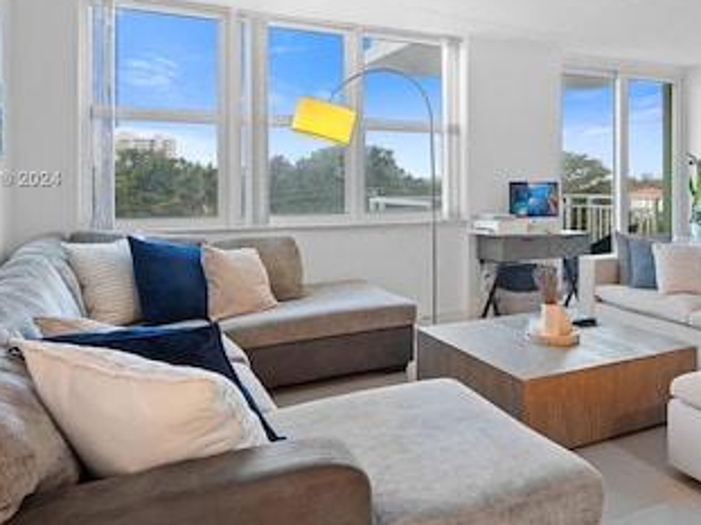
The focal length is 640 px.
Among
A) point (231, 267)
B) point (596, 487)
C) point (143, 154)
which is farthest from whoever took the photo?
point (143, 154)

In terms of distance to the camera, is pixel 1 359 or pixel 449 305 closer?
pixel 1 359

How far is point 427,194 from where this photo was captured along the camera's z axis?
17.5ft

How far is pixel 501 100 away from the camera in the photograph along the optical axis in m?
5.24

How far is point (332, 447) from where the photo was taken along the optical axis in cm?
146

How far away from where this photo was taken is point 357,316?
379 cm

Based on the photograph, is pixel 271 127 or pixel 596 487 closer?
pixel 596 487

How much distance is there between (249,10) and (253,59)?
13.6 inches

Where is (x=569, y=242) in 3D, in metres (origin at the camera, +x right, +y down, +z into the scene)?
(1.81, -0.16, 5.06)

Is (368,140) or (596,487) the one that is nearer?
(596,487)

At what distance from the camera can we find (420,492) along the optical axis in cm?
156

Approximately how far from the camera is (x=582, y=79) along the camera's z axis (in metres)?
6.06

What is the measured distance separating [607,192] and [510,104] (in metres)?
1.69

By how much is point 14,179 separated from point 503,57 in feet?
11.7

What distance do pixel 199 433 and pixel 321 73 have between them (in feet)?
13.1

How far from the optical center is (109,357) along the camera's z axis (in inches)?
59.1

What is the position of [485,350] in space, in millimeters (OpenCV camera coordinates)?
(643, 406, 2991)

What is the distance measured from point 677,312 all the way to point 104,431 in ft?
10.2

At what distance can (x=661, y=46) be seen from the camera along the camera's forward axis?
200 inches

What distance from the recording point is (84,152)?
4.47 meters

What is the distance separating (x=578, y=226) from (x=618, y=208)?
1.50ft

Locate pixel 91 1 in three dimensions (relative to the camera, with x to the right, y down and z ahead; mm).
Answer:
(-1615, -1703, 4398)

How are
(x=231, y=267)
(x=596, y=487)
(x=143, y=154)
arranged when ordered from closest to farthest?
(x=596, y=487), (x=231, y=267), (x=143, y=154)
